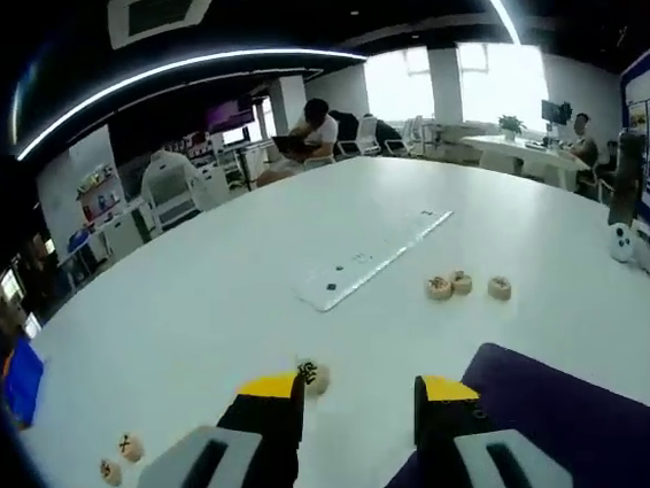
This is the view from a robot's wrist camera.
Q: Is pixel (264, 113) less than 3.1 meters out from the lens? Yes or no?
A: no
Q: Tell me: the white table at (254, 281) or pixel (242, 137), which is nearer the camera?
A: the white table at (254, 281)
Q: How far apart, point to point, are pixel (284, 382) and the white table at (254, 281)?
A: 0.22 meters
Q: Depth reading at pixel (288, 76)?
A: 5.20 meters
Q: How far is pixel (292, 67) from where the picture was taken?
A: 4.57 meters
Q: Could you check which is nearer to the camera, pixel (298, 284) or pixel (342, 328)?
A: pixel (342, 328)
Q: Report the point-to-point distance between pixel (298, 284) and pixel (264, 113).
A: 7.13 meters
